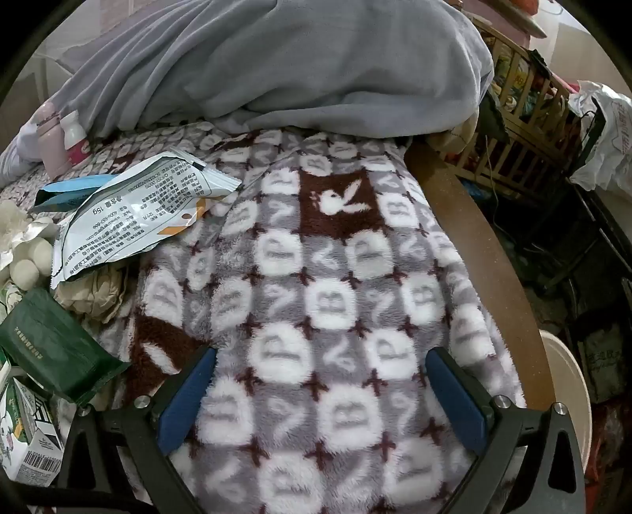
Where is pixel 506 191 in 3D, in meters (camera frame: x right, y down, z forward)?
(0.809, -0.383, 0.768)

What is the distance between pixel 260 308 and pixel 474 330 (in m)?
0.097

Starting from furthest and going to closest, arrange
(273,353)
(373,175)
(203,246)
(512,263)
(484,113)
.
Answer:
(512,263) → (484,113) → (373,175) → (203,246) → (273,353)

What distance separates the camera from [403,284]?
0.389ft

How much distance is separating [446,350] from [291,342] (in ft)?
0.224

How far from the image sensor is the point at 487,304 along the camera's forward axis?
0.123m

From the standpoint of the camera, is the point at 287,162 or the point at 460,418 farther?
the point at 287,162

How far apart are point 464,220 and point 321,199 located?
0.387ft

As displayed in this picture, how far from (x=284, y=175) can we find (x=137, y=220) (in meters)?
0.100

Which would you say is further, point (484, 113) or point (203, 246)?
point (484, 113)

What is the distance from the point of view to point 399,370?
0.097 metres

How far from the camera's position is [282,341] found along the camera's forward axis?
0.098m

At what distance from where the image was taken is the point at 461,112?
149 millimetres

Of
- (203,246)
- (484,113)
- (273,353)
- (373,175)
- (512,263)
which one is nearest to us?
(273,353)

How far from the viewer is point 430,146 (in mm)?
252

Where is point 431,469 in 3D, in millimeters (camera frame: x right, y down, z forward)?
(44, 73, 66)

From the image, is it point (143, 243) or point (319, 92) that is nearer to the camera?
point (143, 243)

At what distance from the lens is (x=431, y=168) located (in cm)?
21.1

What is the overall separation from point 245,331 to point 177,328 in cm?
3.9

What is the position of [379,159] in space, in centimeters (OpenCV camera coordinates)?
(4.8, -9.5, 16.9)

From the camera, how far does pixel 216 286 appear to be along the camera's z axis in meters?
0.115

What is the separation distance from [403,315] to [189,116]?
36.2 cm

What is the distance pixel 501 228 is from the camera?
86.4 cm
